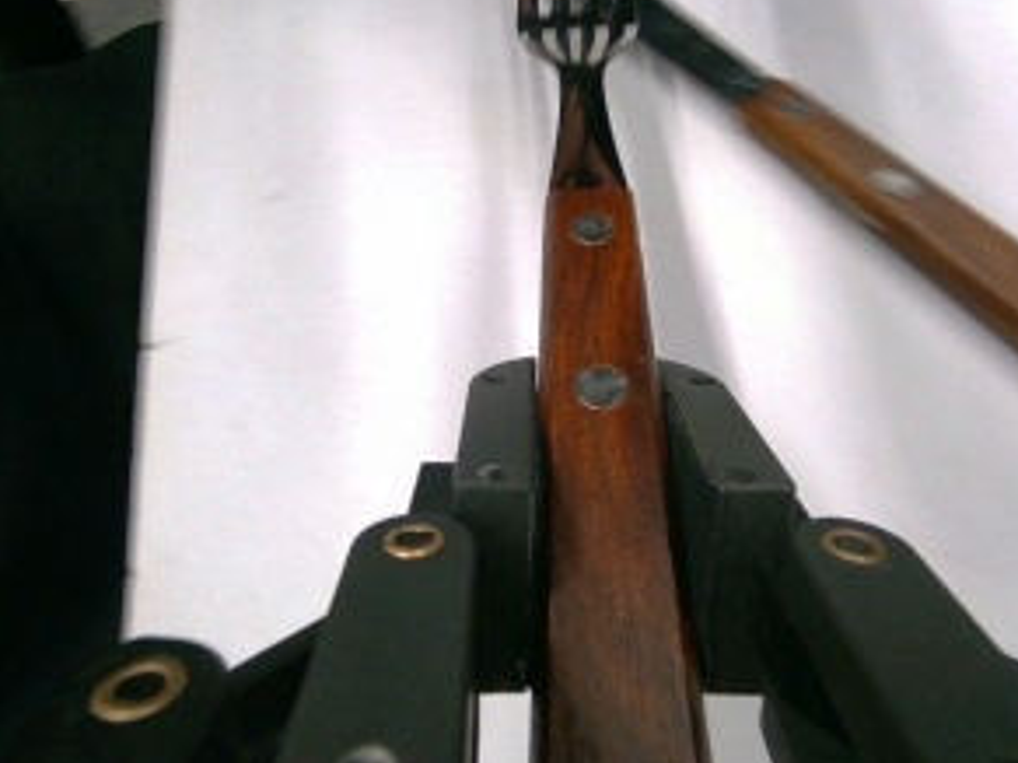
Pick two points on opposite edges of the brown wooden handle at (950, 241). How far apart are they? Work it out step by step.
Real span ≈ 1.7 cm
Edge pixels: (927, 275), (971, 212)
Span in the image = √((971 − 927)² + (275 − 212)²) = 77 px
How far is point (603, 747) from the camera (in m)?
0.07
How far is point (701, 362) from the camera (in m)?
0.16
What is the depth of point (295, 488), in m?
0.15
